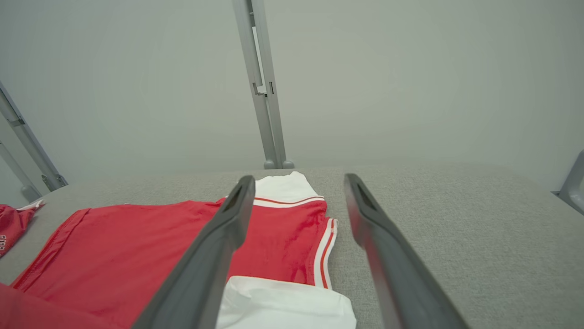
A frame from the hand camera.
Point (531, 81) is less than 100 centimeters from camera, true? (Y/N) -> Y
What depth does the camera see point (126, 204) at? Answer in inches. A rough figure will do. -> 16
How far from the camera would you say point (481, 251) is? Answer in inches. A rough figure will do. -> 10
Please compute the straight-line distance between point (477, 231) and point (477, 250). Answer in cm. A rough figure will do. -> 3
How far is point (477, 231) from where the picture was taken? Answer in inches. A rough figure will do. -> 11
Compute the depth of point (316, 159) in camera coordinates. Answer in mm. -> 757
